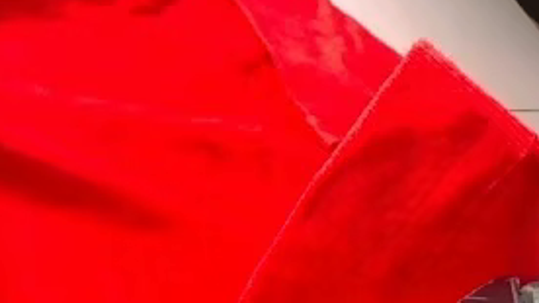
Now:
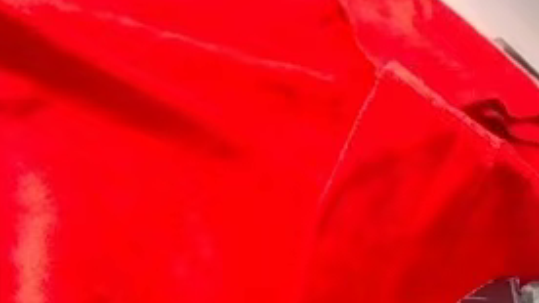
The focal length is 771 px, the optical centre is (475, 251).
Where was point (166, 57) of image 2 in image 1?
[85, 127]
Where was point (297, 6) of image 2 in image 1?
[228, 59]
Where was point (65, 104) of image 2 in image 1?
out of view
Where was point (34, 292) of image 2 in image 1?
out of view
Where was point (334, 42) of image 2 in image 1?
[266, 93]
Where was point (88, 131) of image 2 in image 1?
out of view
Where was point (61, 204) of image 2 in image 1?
out of view
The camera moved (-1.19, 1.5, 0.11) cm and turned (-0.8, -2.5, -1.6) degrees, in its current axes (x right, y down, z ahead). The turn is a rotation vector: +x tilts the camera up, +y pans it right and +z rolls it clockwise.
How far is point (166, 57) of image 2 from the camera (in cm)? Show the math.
Same point in image 1: (85, 127)
Lens distortion: small
Without the rotation = (85, 127) rotated by (0.8, 2.5, 1.6) degrees = (129, 108)
Parallax in y = 108 - 57 = 51 px
Pixels from centre = 108 - 251 = -143 px
Depth = (focal length * move down - pixels from centre * move ahead) / parallax = (771 * 1.5 - (-143) * 0.11) / 51 = (1156.5 - (-15.73)) / 51 = 1172.23 / 51 = 23.0 cm
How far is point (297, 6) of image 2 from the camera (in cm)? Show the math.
Same point in image 1: (228, 59)
Lens distortion: small
Without the rotation = (228, 59) rotated by (0.8, 2.5, 1.6) degrees = (269, 44)
Parallax in y = 44 - 6 = 38 px
Pixels from centre = 44 - 251 = -207 px
Depth = (focal length * move down - pixels from centre * move ahead) / parallax = (771 * 1.5 - (-207) * 0.11) / 38 = (1156.5 - (-22.77)) / 38 = 1179.27 / 38 = 31.0 cm
